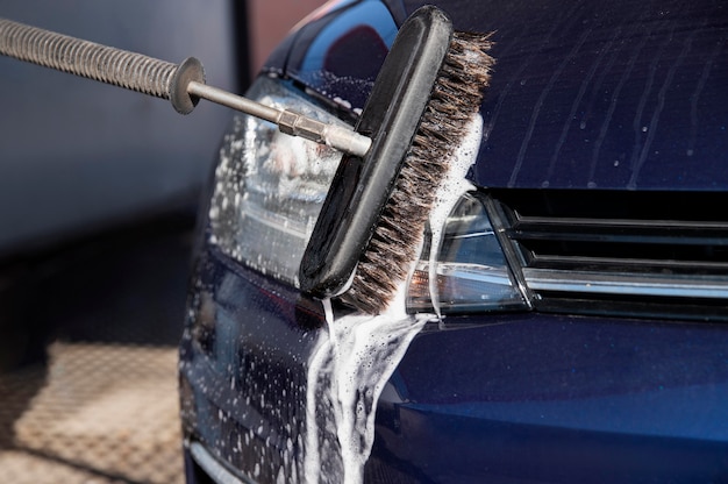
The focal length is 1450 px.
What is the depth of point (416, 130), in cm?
129.6
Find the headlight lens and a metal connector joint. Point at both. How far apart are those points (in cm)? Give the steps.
Headlight lens: pixel (298, 192), depth ≈ 146.1 cm
Metal connector joint: pixel (323, 133), depth ≈ 132.8 cm
Difference in the image plane ≈ 5.8 cm
Depth difference = 146.1 − 132.8 = 13.3 cm
Straight-line distance = √(difference in the image plane² + depth difference²) = √(5.8² + 13.3²) = 14.5 cm
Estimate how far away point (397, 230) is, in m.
1.305
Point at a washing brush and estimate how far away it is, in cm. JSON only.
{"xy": [397, 162], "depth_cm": 127.9}
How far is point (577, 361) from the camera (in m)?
1.179
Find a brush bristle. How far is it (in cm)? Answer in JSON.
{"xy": [422, 172], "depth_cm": 130.3}
